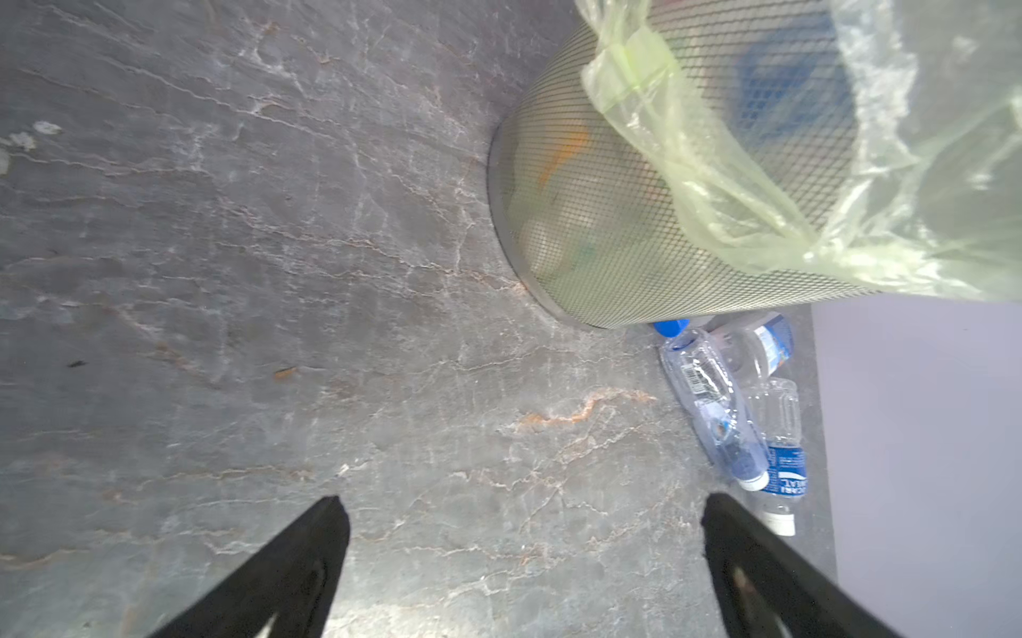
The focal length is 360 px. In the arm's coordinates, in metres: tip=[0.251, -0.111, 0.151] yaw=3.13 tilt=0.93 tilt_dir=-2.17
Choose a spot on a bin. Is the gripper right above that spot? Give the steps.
Bin: pixel (663, 221)
Going straight down, the gripper lands at: (362, 467)
Offset right in the image: about 0.106 m
Offset up in the image: about 0.119 m
Image right, in the arm's axes = (cos(yaw), sin(yaw)) = (cos(3.13), sin(3.13)) = (-1.000, 0.012)
Image up, in the arm's axes = (-sin(yaw), cos(yaw)) = (-0.012, -1.000)
Move = offset right * image right + offset up * image up = 0.106 * (-1.000, 0.012) + 0.119 * (-0.012, -1.000) = (-0.107, -0.118) m
Goal = tip + move = (0.251, -0.111) + (-0.107, -0.118) = (0.144, -0.229) m
Length of the move = sqrt((-0.107)^2 + (-0.118)^2) = 0.159 m
Lined up (within 0.02 m)? 0.159 >= 0.02, so no
